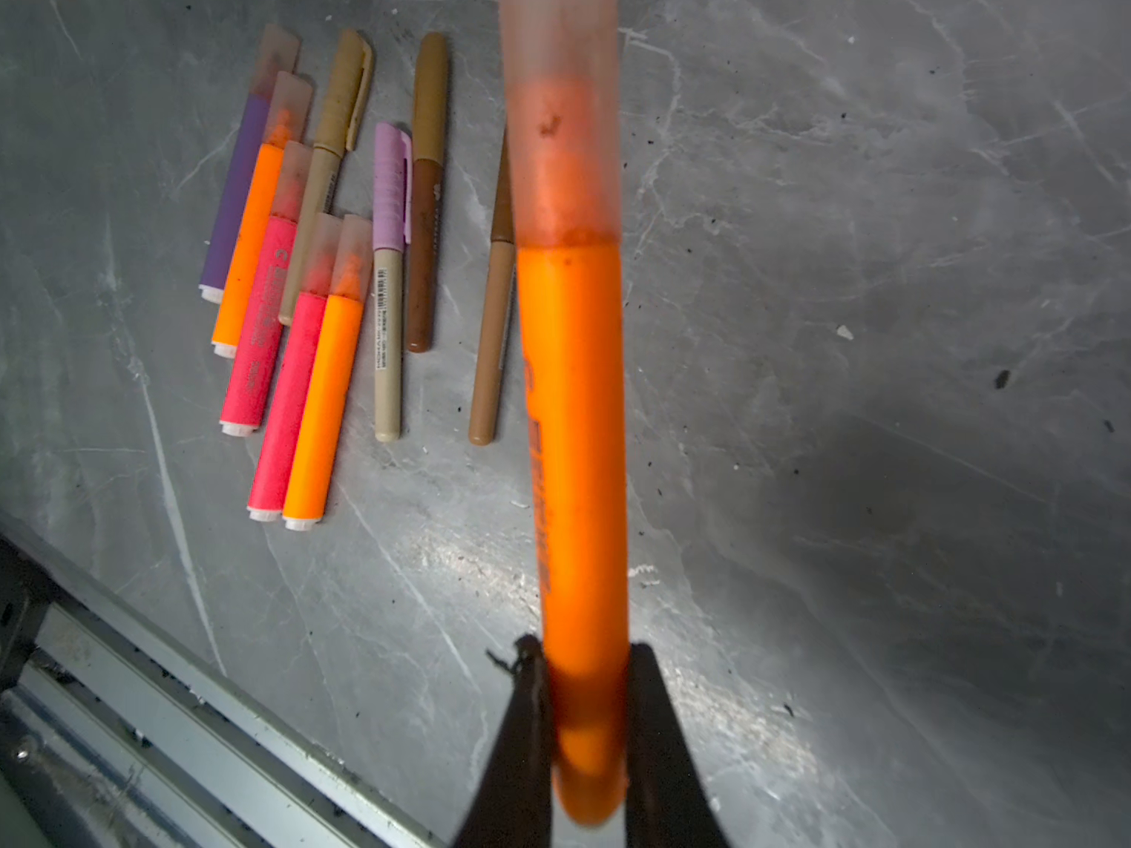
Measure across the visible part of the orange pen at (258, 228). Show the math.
True size ≈ 13.4 cm
Edges: (226, 356), (297, 77)
Size in pixels = sqrt((297 - 226)^2 + (356 - 77)^2) = 288 px
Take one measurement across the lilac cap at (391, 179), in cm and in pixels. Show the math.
True size ≈ 5.5 cm
Edges: (390, 249), (393, 125)
Size in pixels = sqrt((393 - 390)^2 + (249 - 125)^2) = 124 px
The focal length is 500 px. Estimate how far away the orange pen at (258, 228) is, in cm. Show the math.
Depth = focal length * true size / size in pixels = 500 * 13.4 / 288 = 23.3 cm
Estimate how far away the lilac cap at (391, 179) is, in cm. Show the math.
Depth = focal length * true size / size in pixels = 500 * 5.5 / 124 = 22.2 cm
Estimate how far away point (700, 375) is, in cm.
19.4
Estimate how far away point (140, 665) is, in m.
0.246
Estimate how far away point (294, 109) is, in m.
0.249
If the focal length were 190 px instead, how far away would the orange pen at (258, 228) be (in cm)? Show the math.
Depth = focal length * true size / size in pixels = 190 * 13.4 / 288 = 8.8 cm
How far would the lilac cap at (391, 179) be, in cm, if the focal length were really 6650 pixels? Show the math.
Depth = focal length * true size / size in pixels = 6650 * 5.5 / 124 = 295.0 cm
